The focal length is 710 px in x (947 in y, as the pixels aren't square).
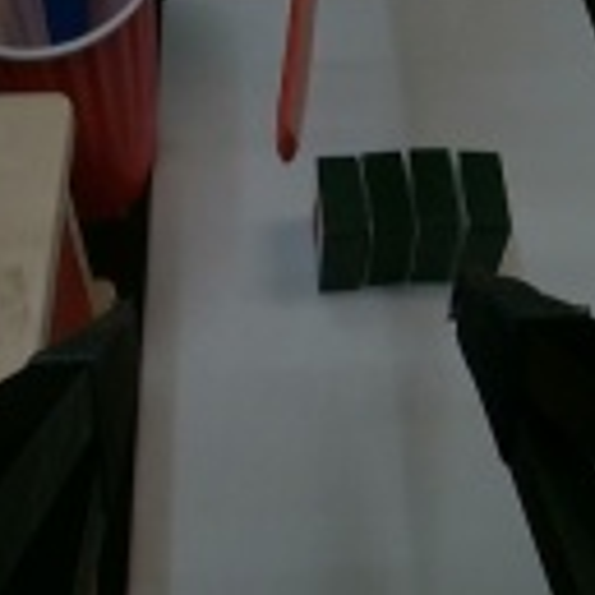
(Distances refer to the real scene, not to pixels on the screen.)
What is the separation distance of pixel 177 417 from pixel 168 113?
0.480ft

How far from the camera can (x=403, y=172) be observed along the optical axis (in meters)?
0.342

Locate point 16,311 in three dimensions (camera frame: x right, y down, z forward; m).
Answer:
(-0.090, 0.003, 0.228)

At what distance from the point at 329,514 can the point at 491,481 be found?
0.235ft

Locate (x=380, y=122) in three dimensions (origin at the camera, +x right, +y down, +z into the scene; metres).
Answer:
(0.048, -0.076, 0.408)

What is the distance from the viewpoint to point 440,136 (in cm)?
40.5

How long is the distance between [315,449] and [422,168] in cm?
11.2

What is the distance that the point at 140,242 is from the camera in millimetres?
371

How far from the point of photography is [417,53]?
0.433 m

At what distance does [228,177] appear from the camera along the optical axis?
15.25 inches

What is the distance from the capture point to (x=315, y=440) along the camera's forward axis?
0.325m

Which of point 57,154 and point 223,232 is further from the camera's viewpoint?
point 223,232

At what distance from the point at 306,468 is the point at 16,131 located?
0.528 ft

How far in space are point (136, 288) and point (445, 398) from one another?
0.156 m

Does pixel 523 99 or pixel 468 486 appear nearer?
pixel 468 486

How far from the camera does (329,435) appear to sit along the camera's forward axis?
32.6 centimetres

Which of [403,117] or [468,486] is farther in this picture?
[403,117]

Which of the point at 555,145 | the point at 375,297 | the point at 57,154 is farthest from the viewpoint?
the point at 555,145

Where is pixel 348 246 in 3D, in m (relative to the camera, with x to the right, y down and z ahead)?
(0.024, -0.018, 0.334)

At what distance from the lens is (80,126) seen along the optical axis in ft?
1.029

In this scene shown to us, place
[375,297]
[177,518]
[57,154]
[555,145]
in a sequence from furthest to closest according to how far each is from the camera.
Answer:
1. [555,145]
2. [375,297]
3. [177,518]
4. [57,154]

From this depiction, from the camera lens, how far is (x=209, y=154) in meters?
0.395

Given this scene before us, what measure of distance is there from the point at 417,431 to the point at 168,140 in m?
0.183
